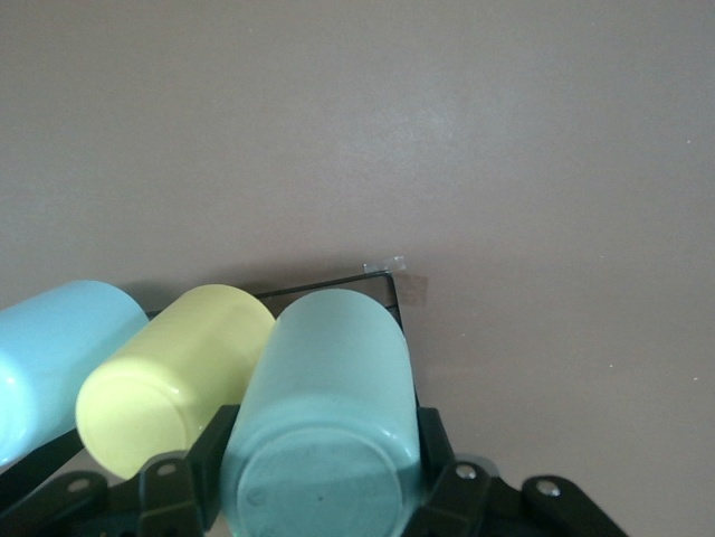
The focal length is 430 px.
So how far is the mint cup at pixel (324, 420) from the surface at (160, 470)?
(a) 45 mm
(b) 10 mm
(c) 97 mm
(d) 21 mm
a

What's the depth of the surface at (444, 326) in this frame?
(a) 330 mm
(b) 499 mm
a

The mint cup at pixel (324, 420) — depth?
(a) 64 mm
(b) 112 mm
b

Measured from the camera, is the surface at (611, 350) farther than the surface at (160, 470)?
(a) Yes
(b) No
a

